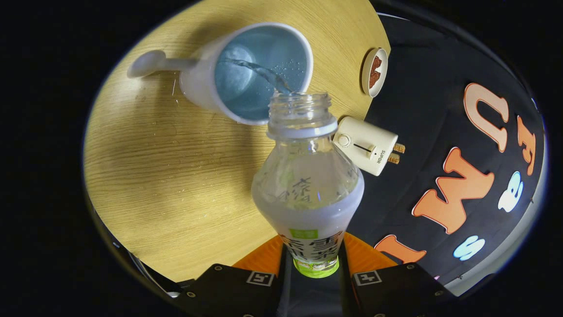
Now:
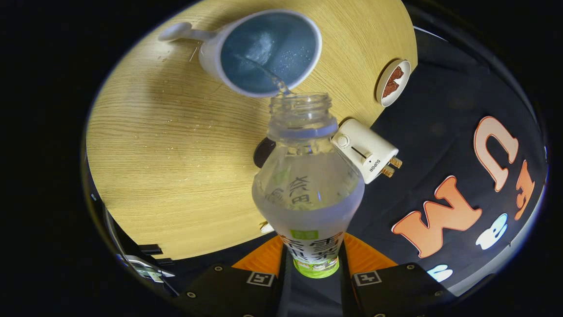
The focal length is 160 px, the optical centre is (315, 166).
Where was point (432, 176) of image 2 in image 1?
[437, 152]
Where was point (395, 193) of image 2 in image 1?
[406, 177]
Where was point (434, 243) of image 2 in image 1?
[458, 216]
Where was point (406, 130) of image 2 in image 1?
[399, 115]
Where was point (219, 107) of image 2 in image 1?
[219, 138]
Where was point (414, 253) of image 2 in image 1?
[440, 230]
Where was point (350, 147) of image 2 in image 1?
[353, 145]
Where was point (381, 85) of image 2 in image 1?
[364, 77]
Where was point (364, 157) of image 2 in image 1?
[368, 151]
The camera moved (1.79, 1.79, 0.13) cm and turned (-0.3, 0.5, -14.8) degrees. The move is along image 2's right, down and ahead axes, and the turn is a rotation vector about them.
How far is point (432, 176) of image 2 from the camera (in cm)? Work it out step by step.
In image 1: (437, 152)
Lens distortion: too large to triangulate
Depth ≈ 48.7 cm
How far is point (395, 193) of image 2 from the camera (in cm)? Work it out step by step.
In image 1: (406, 177)
Lens distortion: too large to triangulate
Depth ≈ 55.9 cm
